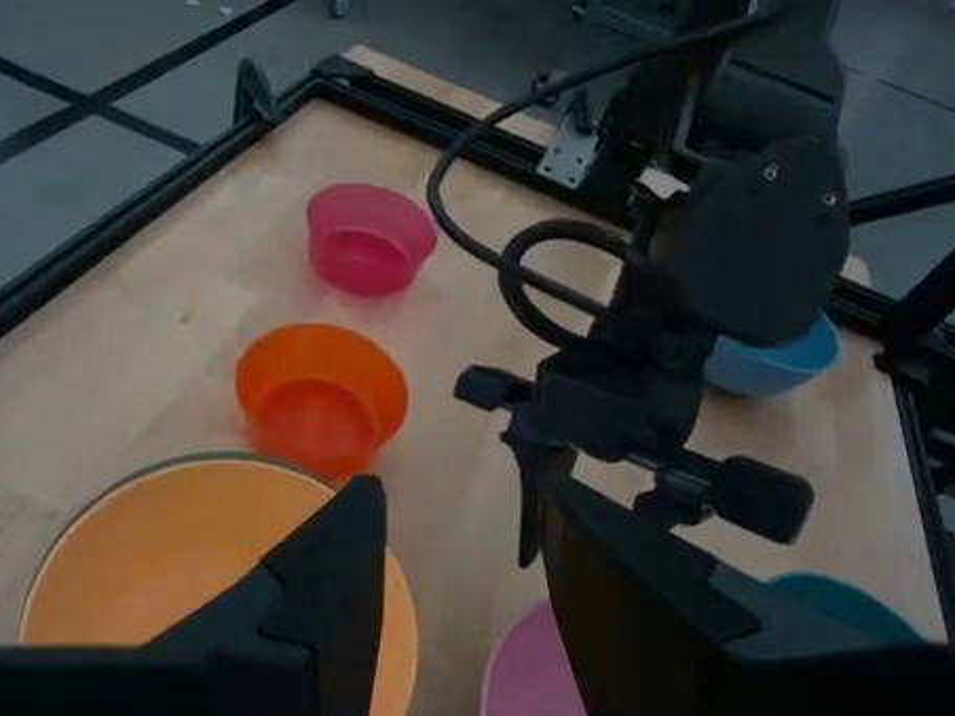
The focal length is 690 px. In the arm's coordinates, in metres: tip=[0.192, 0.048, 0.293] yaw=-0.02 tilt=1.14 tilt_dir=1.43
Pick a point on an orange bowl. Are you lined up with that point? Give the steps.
Orange bowl: at (322, 387)
Going straight down, the gripper lands: below the image
Gap right in the image ≈ -0.004 m
Gap up in the image ≈ 0.298 m
Image right, in the arm's axes = (cos(yaw), sin(yaw)) = (cos(-0.02), sin(-0.02)) = (1.000, -0.020)
Image up, in the arm's axes = (-sin(yaw), cos(yaw)) = (0.020, 1.000)
Move = gap right × image right + gap up × image up = -0.004 × (1.000, -0.020) + 0.298 × (0.020, 1.000) = (0.002, 0.298) m
New position = tip + move = (0.192, 0.048) + (0.002, 0.298) = (0.194, 0.346) m
Length of the move = √(0.002² + 0.298²) = 0.298 m
Lined up (within 0.02 m)? 0.298 ≥ 0.02, so no
